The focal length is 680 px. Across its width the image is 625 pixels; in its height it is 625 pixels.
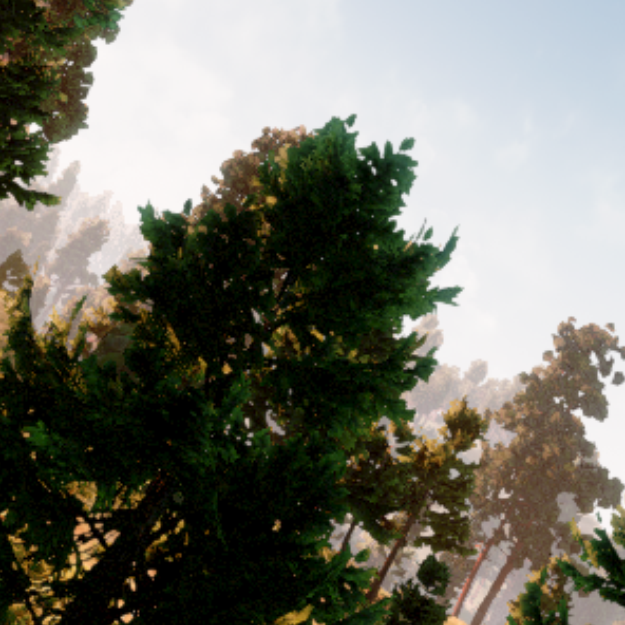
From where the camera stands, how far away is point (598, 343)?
7735cm

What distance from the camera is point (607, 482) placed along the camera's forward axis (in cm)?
7345

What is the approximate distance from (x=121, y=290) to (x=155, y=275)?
0.35 meters

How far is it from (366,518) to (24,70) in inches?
578

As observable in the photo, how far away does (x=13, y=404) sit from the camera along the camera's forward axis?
9.72 feet

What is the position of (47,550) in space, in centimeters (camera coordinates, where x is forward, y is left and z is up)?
(278, 107, -94)

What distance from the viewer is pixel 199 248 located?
2.82 m

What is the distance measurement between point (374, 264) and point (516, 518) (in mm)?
75655

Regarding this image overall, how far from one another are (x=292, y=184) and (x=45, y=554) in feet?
6.53

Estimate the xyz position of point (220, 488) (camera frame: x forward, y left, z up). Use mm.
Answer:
(3761, 507, -939)

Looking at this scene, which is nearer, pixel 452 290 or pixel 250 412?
pixel 452 290

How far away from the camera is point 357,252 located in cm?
310

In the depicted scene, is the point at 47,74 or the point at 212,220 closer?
the point at 212,220

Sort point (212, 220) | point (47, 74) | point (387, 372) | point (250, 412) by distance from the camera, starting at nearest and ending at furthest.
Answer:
point (212, 220), point (387, 372), point (47, 74), point (250, 412)

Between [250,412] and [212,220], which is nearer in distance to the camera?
[212,220]

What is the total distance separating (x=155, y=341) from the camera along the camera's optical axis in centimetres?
322

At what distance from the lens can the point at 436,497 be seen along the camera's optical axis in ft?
120

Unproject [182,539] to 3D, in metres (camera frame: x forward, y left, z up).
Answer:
(3.54, 0.67, -1.14)

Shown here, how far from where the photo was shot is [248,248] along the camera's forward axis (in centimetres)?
279

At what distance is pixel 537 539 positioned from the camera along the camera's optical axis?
236 feet

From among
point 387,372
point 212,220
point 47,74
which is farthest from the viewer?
point 47,74

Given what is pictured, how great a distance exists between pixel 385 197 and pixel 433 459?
33.7m

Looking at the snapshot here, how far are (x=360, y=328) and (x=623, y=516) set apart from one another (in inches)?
98.1
